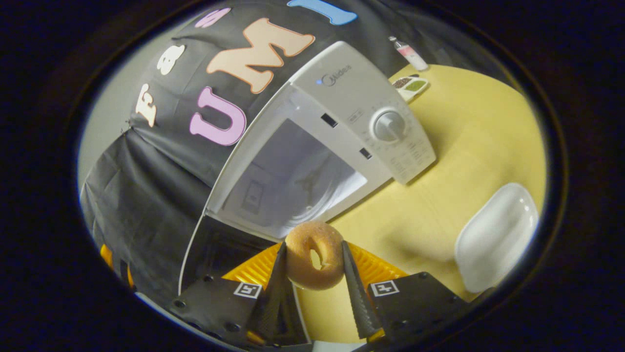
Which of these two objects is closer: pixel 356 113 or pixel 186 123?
pixel 356 113

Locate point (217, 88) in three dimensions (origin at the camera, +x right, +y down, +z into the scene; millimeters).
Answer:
(-403, -431, 453)

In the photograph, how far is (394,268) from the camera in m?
0.081

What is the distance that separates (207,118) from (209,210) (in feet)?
1.717

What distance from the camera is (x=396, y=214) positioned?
22.7cm

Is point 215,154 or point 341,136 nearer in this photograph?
point 341,136

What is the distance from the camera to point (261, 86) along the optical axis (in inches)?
19.23

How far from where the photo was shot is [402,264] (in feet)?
0.547

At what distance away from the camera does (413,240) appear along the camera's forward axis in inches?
6.99

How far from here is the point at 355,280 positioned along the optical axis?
2.93 inches

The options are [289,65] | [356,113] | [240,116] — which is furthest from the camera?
[240,116]

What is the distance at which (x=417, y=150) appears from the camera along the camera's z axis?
0.602ft

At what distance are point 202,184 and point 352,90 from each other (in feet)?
2.809

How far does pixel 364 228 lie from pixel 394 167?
0.133 meters

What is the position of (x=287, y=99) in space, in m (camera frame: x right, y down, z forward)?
(-0.031, -0.108, 0.162)

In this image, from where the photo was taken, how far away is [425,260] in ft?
0.475

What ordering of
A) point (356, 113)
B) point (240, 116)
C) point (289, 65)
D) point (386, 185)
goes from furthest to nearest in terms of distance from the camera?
point (240, 116) > point (289, 65) > point (386, 185) > point (356, 113)

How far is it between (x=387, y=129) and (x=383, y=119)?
0.015 meters

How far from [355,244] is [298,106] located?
264 millimetres

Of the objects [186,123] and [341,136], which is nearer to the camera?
[341,136]

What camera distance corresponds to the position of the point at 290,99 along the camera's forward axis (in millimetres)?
163

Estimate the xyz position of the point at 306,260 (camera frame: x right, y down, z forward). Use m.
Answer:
(-0.006, 0.075, 0.112)

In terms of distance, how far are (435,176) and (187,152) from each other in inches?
36.60
